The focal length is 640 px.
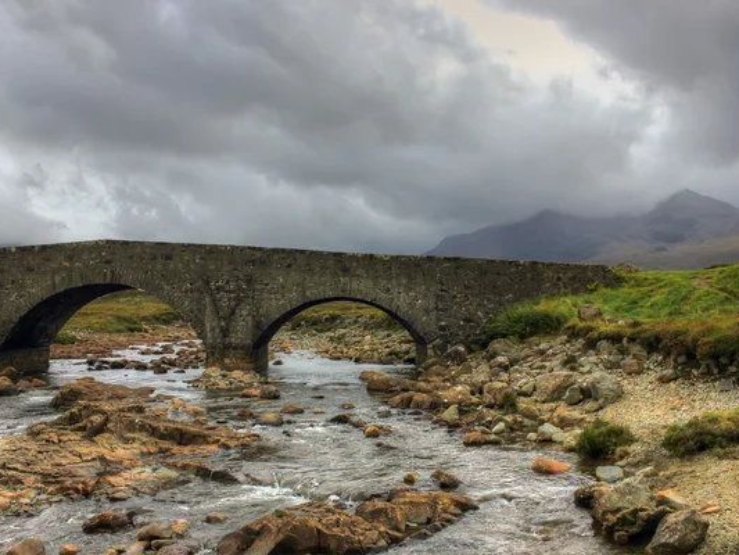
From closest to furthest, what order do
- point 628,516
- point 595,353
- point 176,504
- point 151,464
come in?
point 628,516
point 176,504
point 151,464
point 595,353

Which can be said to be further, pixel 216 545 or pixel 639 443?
pixel 639 443

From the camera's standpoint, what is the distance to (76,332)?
52.4 meters

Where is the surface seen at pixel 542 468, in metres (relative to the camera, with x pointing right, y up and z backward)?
(3.15, -3.46, -11.55)

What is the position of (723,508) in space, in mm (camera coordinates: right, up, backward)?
(4485, -2929, -8051)

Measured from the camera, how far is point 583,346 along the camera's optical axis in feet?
68.4

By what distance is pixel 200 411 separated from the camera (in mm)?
18569

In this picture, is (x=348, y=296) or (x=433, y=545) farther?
(x=348, y=296)

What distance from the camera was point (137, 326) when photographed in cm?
6136

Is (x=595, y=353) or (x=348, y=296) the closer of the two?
(x=595, y=353)

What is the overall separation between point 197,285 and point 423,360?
10.5m

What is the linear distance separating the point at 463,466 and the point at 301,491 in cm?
322

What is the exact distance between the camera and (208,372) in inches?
1037

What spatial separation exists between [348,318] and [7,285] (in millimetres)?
29596

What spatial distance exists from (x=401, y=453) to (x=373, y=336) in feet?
105

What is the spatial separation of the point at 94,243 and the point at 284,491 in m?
20.8

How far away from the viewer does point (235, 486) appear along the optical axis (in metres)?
11.5

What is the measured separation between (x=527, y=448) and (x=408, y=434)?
3114 millimetres

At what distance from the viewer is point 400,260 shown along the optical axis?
27.9m

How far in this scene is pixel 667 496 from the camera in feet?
27.9

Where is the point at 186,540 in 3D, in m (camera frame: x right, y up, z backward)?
(-2.50, -3.59, -8.73)

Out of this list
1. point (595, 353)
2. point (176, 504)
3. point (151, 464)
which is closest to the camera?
point (176, 504)

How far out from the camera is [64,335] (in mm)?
47550
